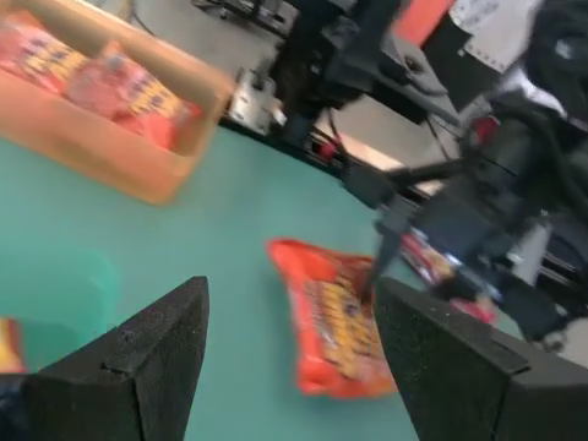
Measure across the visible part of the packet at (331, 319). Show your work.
Physical size ≈ 12.2 cm
Endpoints: (318, 248), (347, 397)
Size in pixels = sqrt((347 - 318)^2 + (397 - 248)^2) = 152 px
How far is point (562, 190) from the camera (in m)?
0.277
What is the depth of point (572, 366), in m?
0.060
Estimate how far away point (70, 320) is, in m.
0.255
